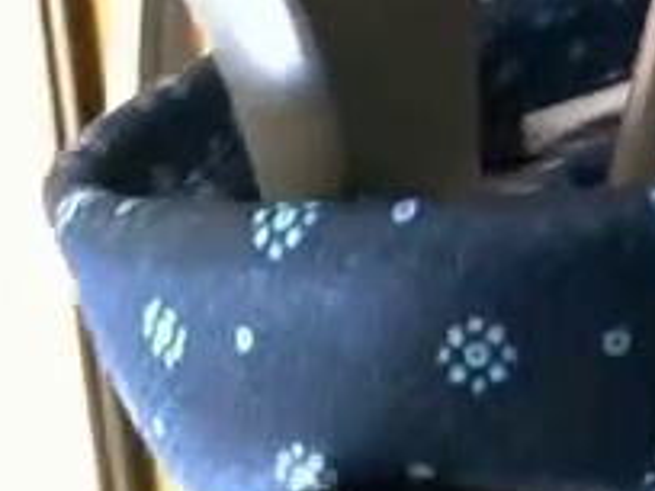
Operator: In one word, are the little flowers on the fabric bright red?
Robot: White
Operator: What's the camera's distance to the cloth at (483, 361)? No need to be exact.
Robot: Depth: 71 millimetres.
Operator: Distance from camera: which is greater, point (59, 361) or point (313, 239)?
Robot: The farther one is point (59, 361).
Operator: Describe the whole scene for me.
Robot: Dark blue fabric with a pale floral print curves across the view, forming a rim like that of a lined basket or bag. Several pale, stick-like or flat objects stand up behind its front edge. The left side is very bright, with brown and yellowish vertical strips next to the fabric.
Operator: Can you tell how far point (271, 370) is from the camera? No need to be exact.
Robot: Depth: 79 millimetres.
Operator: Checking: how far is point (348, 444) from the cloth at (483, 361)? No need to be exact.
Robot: About 12 millimetres, straight-line.
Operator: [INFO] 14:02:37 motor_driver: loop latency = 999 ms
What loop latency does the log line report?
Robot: The log line reports a loop latency of 999 ms.
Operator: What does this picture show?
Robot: It shows a close, slightly blurry view of dark blue patterned fabric with some pale and brownish objects rising from behind its edge.
